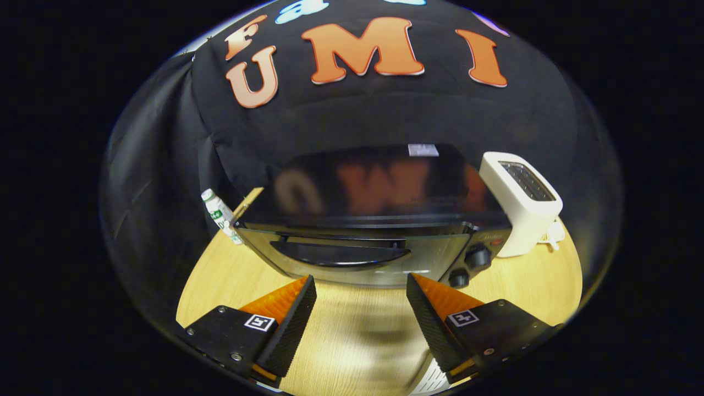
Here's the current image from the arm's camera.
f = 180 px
Camera-to-point x=389, y=328 range in cm? Round it.
Answer: It's 20 centimeters away.
how much farther is point x=222, y=205 compared to point x=394, y=312
Measure in cm. Round it.
Answer: Depth difference is 11 centimeters.
How far from the camera would you say point x=444, y=122 is in cm? Round it.
Answer: 47 centimeters, roughly.
